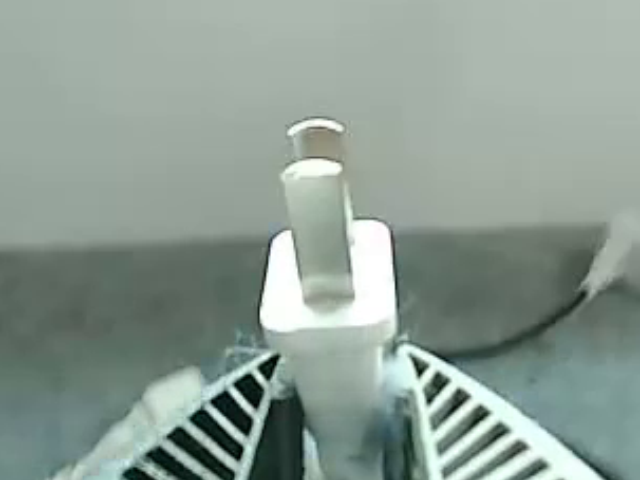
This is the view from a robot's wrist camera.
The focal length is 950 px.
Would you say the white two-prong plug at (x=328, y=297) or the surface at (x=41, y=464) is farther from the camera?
the surface at (x=41, y=464)
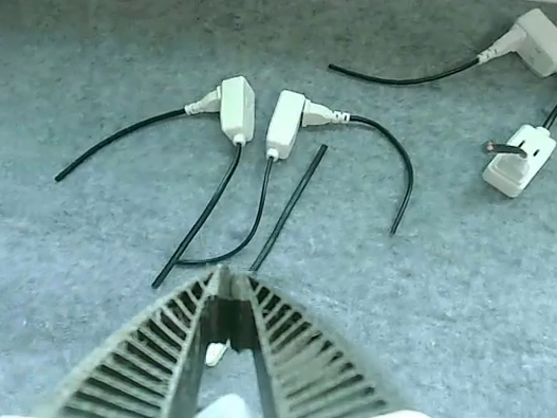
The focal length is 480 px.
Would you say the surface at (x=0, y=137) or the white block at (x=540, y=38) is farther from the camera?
the surface at (x=0, y=137)
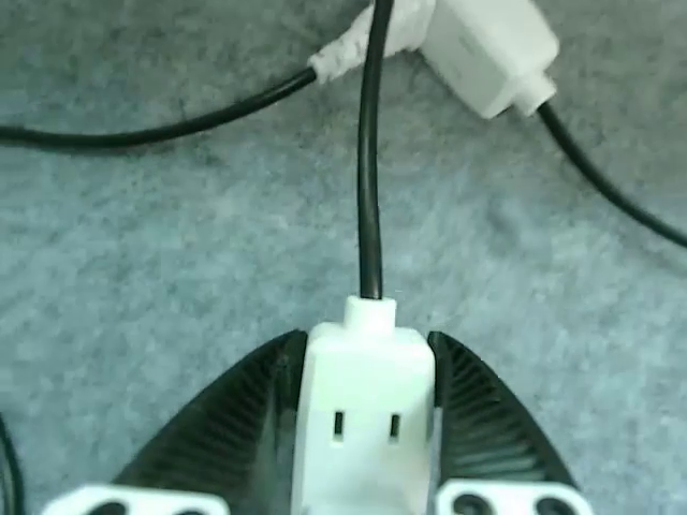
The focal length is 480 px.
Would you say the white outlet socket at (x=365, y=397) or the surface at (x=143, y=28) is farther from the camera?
the surface at (x=143, y=28)
